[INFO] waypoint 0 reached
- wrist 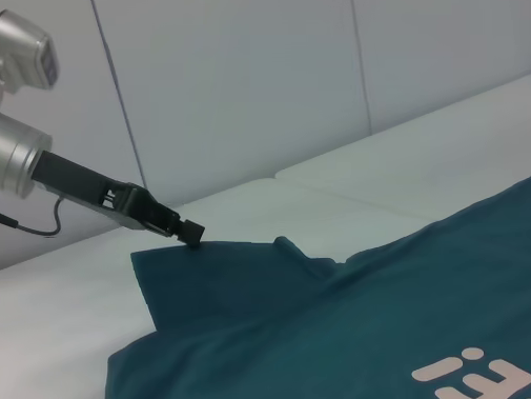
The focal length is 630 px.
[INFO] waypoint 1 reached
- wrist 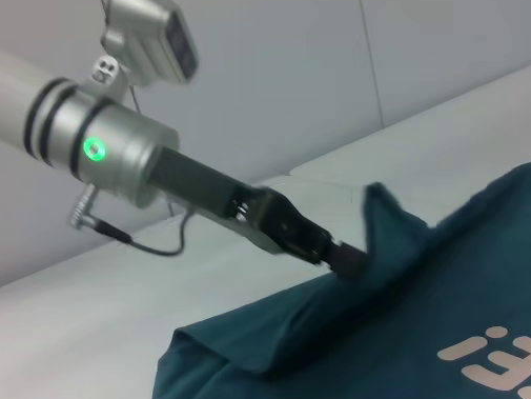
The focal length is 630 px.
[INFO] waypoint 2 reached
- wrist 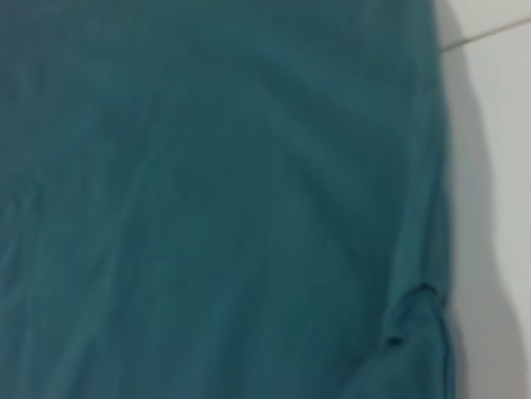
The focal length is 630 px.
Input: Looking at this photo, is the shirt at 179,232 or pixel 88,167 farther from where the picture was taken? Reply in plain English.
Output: Looks like pixel 88,167.
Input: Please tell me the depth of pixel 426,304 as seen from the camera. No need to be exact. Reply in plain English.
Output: Somewhere near 0.24 m.
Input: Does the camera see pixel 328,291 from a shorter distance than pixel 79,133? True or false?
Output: True
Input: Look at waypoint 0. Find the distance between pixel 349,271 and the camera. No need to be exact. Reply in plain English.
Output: Maybe 0.57 m.
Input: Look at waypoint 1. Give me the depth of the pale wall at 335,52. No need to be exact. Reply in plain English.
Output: It's roughly 1.00 m from the lens.
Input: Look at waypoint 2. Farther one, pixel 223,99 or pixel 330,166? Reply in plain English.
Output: Looks like pixel 223,99.
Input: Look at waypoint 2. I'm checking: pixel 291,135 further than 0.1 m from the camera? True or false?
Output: True
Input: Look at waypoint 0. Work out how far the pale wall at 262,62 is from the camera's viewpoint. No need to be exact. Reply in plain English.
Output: Maybe 0.94 m.
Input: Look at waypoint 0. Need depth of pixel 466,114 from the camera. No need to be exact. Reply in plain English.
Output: 1.03 m, roughly.
